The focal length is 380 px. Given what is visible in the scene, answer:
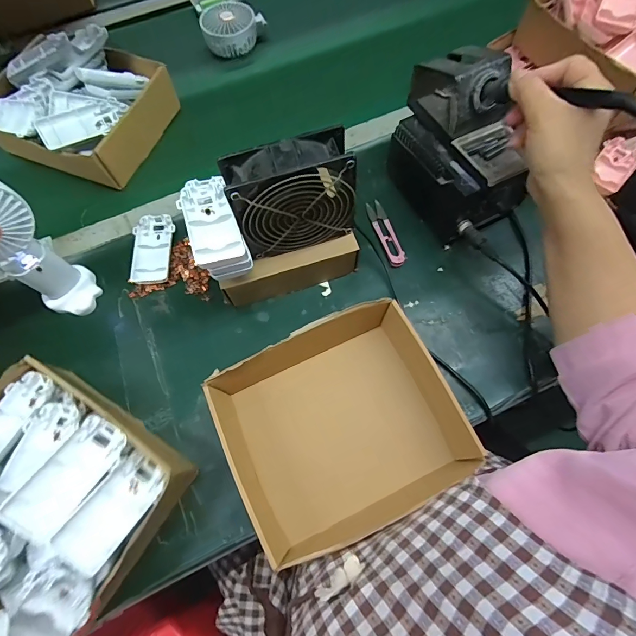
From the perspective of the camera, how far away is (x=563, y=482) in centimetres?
24.7

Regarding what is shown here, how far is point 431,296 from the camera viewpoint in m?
0.46

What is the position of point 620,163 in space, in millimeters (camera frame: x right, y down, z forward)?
(414, -211, 518)

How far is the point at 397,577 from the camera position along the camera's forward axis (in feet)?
0.83

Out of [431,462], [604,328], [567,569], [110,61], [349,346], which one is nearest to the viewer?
[567,569]

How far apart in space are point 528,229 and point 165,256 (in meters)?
0.46

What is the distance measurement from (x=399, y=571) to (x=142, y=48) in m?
0.84

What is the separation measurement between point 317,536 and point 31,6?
93.2cm

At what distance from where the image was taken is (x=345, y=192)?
1.209 feet

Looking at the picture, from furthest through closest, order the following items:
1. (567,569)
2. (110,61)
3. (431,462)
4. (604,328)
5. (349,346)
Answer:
(110,61), (349,346), (431,462), (604,328), (567,569)

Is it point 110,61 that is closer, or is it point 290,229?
point 290,229

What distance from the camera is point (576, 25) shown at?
0.47 meters

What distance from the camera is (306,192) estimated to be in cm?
35.6

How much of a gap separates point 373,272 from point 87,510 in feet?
1.25

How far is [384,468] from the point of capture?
0.41 meters

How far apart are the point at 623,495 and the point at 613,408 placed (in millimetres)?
146

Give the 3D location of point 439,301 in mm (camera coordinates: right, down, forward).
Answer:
(147, -20, 460)

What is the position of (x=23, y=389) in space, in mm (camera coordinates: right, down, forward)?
(-296, 72, 380)

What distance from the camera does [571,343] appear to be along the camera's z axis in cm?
35.8

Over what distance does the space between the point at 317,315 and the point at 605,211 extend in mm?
297

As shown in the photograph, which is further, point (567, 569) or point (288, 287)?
point (288, 287)

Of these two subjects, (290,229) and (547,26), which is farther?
(547,26)

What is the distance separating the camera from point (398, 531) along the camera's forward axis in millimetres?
294
